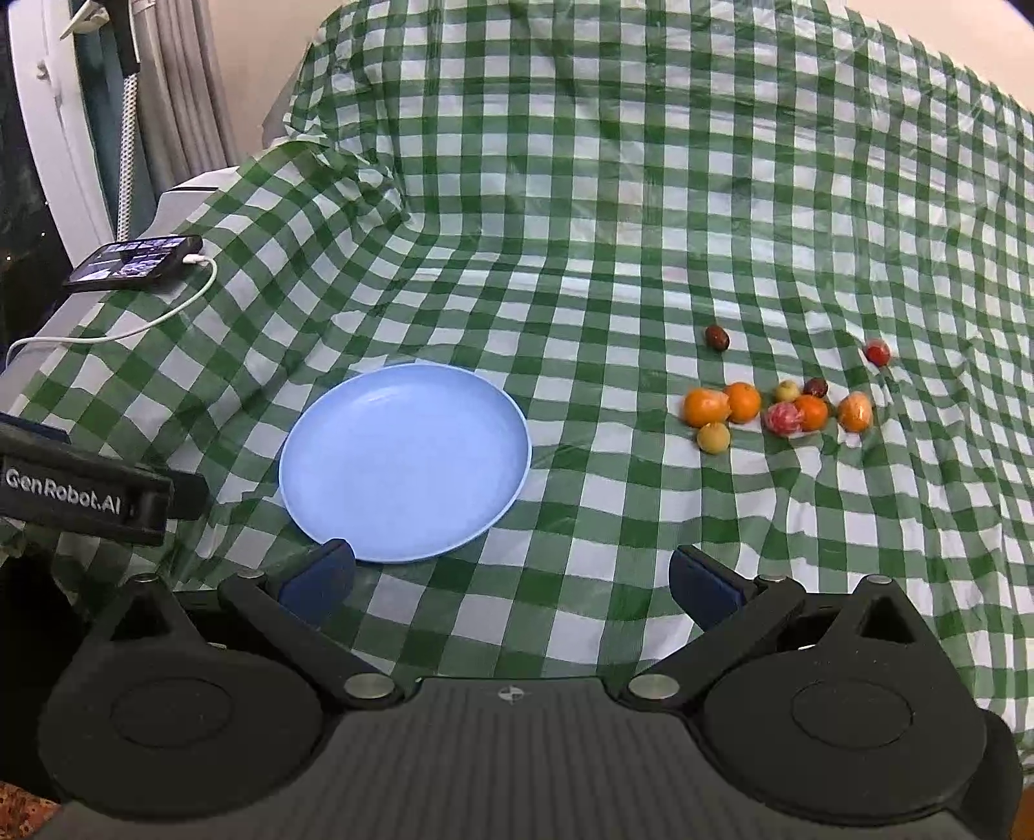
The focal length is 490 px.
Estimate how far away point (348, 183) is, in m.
0.53
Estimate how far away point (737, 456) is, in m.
0.39
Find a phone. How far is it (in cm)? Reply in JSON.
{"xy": [137, 263], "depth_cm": 32.8}
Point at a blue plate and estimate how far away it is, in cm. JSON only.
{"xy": [407, 459], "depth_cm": 39.0}
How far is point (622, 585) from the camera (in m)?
0.31
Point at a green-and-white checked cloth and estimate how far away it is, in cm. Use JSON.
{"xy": [533, 196], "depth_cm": 59.5}
